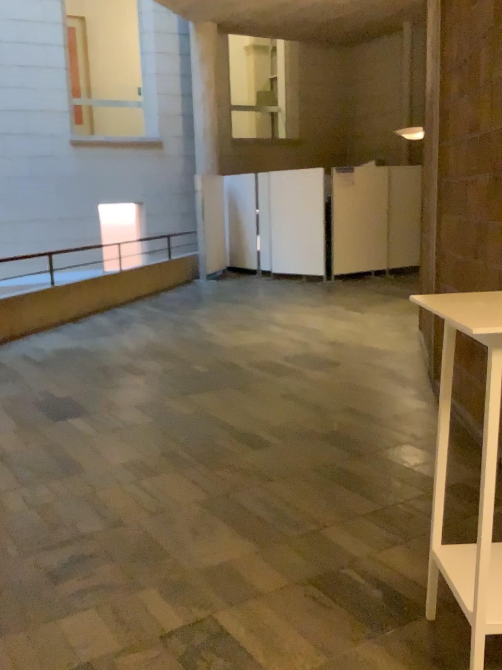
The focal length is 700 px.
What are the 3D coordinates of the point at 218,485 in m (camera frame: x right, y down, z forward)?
(-0.17, 0.81, 3.73)

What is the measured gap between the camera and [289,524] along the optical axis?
128 inches

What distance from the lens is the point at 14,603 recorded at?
2695 millimetres

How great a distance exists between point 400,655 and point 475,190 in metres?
2.99

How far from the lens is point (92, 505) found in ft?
11.6

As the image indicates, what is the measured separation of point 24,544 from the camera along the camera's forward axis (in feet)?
10.3

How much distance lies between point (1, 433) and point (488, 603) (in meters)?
3.50

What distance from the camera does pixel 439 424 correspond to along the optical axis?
7.76 feet

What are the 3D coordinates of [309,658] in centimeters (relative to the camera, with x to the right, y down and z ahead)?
(20, 107, 232)

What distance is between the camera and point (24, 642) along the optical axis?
8.05ft

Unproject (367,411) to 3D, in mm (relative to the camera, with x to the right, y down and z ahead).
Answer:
(816, 530, 4866)

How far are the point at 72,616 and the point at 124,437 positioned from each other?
1979mm

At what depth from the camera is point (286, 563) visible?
2913 mm

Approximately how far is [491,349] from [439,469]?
2.31ft

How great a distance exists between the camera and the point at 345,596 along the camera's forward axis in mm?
2664

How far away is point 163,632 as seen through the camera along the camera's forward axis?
2.48 metres

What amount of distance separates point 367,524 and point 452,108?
287 cm
